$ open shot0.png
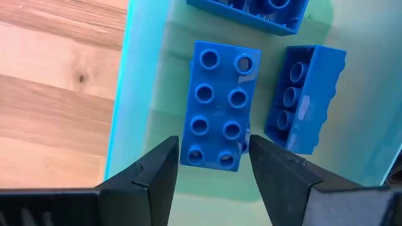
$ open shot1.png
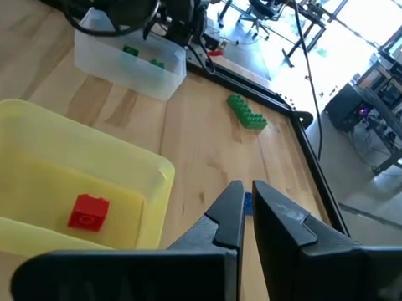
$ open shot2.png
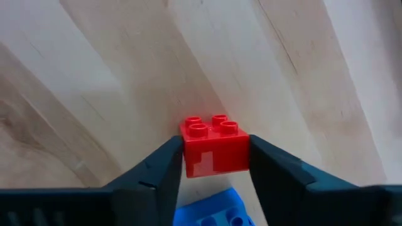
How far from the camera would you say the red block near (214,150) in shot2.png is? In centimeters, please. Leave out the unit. 9.9
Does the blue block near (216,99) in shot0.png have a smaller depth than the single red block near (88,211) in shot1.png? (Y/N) Y
